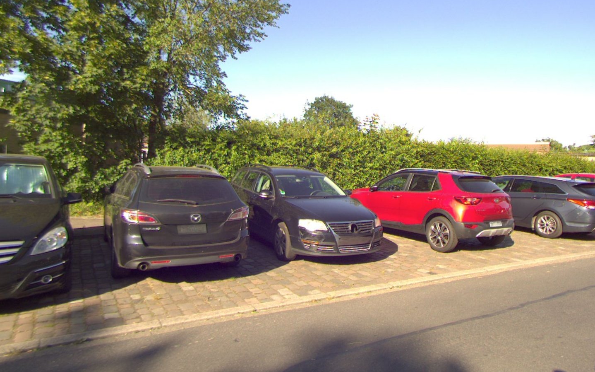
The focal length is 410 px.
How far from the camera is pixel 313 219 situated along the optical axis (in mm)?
6416

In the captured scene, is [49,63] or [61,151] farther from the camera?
[61,151]

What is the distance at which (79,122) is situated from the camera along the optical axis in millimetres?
10930

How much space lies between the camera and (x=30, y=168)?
220 inches

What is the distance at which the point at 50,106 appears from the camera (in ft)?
31.6

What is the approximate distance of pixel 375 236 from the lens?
648 cm

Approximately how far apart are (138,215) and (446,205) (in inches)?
209

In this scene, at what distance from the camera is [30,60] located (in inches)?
341

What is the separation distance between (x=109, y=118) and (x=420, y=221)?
828cm

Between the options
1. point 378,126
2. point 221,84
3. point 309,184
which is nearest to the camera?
point 309,184

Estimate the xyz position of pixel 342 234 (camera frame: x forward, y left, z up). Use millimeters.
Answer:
(6226, -695, -704)

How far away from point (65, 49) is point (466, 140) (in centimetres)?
1469

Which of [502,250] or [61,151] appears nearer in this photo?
[502,250]

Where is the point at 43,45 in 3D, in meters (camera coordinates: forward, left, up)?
(9.14, 5.61, 2.99)

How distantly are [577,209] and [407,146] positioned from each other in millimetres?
6593

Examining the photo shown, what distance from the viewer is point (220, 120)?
11.3m

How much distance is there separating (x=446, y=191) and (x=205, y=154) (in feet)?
21.8

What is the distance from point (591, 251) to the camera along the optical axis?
8022 millimetres

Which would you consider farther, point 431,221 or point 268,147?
point 268,147

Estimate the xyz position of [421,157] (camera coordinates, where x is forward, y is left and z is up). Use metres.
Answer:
(15.67, -4.82, 1.07)

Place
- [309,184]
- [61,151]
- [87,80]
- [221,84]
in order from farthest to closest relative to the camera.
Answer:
[221,84] > [61,151] > [87,80] > [309,184]

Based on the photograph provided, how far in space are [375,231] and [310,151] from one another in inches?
272

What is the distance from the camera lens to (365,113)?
1455 centimetres
